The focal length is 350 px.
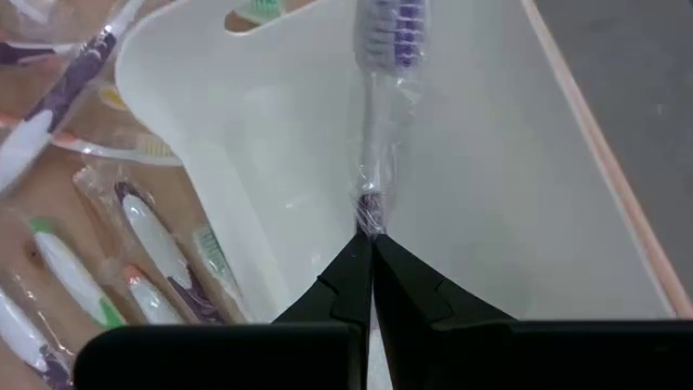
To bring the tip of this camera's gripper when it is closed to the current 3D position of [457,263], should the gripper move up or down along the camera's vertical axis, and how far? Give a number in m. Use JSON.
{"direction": "down", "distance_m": 0.020}

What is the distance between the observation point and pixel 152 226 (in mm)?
188

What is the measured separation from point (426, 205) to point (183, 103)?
0.14 meters

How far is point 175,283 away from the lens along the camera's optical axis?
18.7cm

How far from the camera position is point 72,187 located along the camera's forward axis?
191 mm

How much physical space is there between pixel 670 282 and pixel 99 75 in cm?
31.9

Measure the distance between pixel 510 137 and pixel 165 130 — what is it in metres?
0.18

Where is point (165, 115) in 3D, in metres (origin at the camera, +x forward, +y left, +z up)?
(0.182, 0.093, 0.040)

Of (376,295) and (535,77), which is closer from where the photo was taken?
(376,295)

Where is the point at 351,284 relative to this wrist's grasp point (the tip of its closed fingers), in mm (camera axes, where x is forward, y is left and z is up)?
(-37, 9, 0)

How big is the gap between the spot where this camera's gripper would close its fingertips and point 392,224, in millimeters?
78

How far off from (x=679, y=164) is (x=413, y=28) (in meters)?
0.18

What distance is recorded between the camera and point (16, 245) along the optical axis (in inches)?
7.57

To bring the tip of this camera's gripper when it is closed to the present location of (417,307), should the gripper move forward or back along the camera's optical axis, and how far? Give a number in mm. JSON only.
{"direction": "back", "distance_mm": 45}

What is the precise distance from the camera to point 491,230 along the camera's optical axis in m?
0.19

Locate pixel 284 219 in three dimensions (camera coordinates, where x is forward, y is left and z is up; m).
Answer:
(0.187, 0.031, -0.015)

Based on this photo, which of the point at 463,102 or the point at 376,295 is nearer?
the point at 376,295

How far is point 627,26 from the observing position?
19.3 centimetres

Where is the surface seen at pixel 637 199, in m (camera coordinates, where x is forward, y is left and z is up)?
(0.191, -0.160, -0.004)

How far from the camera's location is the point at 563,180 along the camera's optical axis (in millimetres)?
191

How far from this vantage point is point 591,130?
0.629 feet

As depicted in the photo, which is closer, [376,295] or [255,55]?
[376,295]

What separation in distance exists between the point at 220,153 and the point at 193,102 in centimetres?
3.0

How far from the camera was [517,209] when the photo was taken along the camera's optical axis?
0.620 feet

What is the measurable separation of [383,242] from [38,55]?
20.6cm
